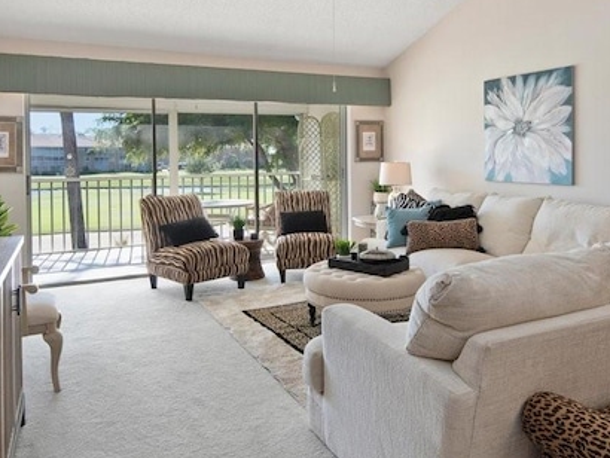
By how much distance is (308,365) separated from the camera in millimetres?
2455

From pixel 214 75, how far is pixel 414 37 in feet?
7.60

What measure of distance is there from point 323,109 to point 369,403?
594 cm

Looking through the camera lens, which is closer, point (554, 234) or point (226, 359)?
point (226, 359)

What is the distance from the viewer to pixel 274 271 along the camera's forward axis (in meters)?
6.51

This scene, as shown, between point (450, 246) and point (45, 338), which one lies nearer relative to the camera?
point (45, 338)

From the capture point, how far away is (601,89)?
4.51 metres

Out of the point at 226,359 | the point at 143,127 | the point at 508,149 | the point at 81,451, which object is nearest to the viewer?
the point at 81,451

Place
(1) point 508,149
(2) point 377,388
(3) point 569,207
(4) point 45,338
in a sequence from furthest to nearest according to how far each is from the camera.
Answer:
(1) point 508,149
(3) point 569,207
(4) point 45,338
(2) point 377,388

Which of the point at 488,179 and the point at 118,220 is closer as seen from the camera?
the point at 488,179

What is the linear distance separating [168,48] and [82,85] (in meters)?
0.97

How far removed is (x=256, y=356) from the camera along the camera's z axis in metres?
3.70

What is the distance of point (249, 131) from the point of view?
23.7ft

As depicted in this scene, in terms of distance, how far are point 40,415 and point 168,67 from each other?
4.32 meters

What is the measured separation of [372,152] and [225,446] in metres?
5.49

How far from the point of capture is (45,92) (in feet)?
19.1

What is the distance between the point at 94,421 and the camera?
2828mm

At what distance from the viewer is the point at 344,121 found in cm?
750

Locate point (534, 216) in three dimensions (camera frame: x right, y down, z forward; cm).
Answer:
(197, -11, 485)

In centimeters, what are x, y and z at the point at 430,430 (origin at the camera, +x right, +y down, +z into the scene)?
(37, 60, 169)

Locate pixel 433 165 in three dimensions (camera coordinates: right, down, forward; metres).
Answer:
(1.49, -0.73, 6.60)

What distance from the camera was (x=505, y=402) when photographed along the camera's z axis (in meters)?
1.66

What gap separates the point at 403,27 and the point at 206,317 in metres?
3.87
